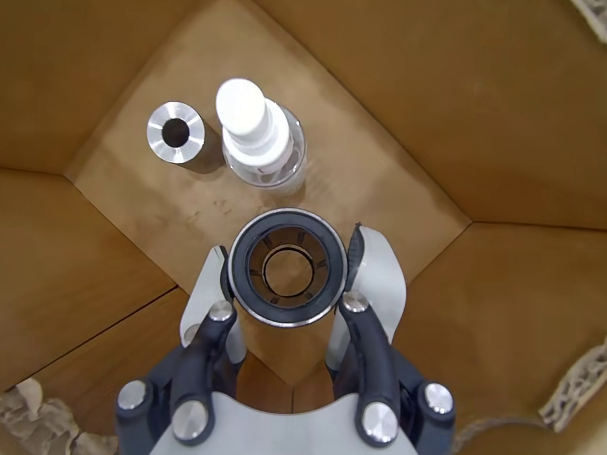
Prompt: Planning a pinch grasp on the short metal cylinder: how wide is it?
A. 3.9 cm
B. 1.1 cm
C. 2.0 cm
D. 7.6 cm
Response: A

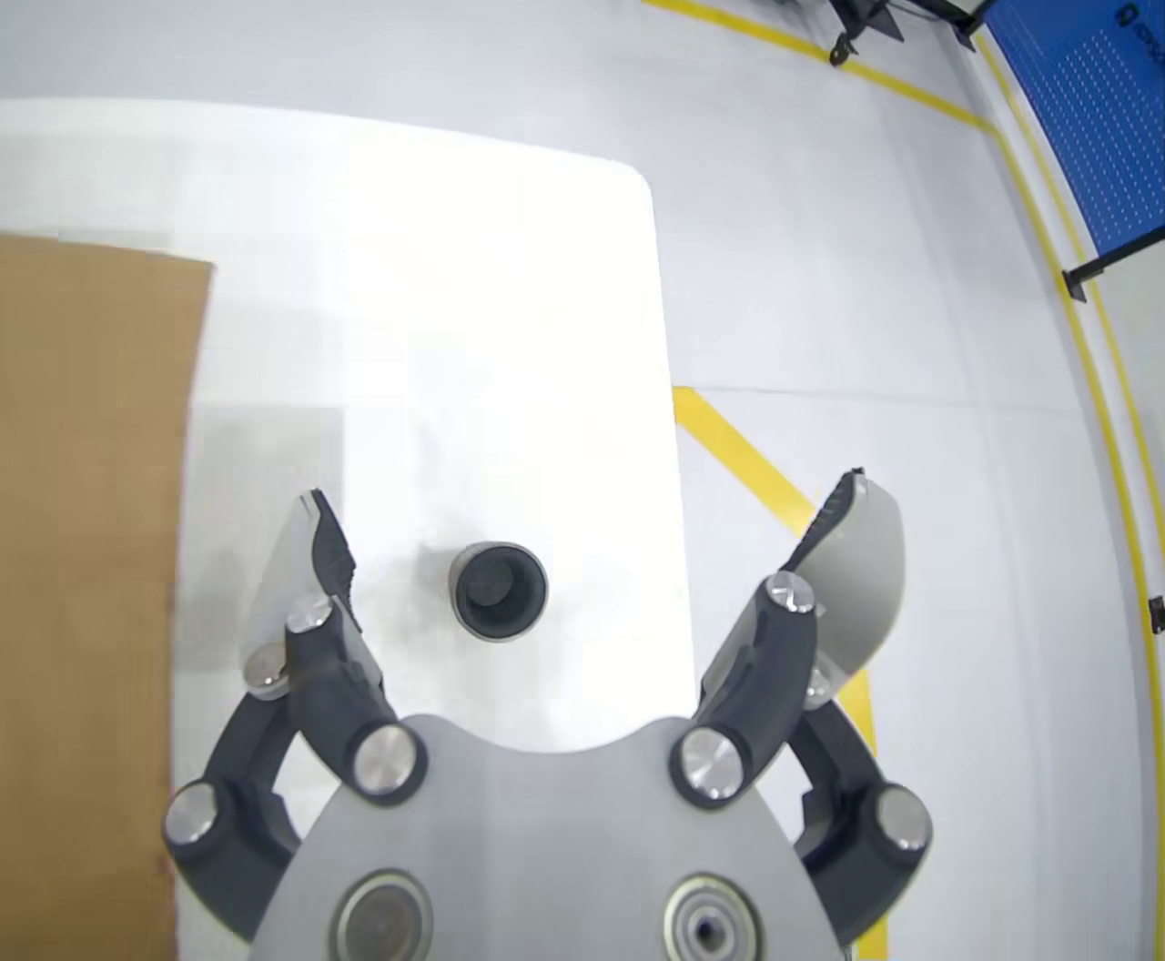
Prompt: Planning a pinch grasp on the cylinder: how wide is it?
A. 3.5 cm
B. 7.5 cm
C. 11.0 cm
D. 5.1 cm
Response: D

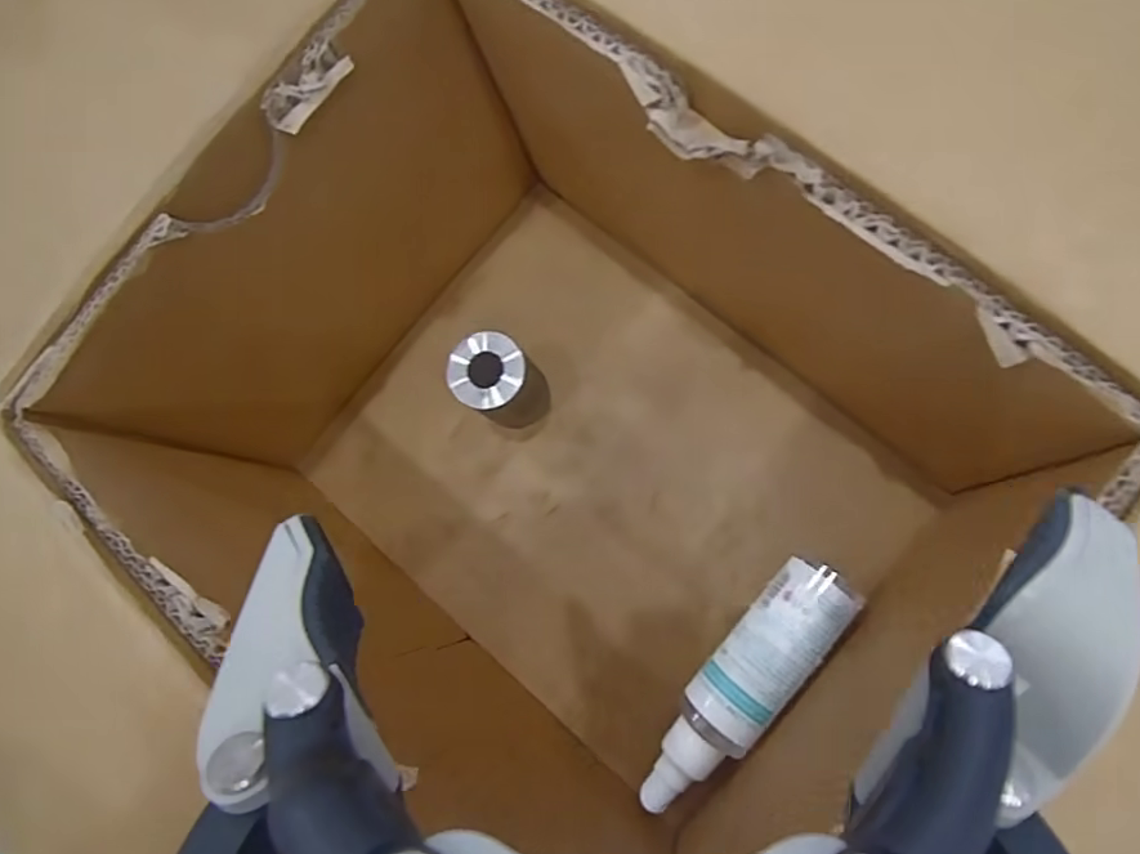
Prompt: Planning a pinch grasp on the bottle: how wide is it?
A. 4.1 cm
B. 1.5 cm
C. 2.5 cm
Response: A

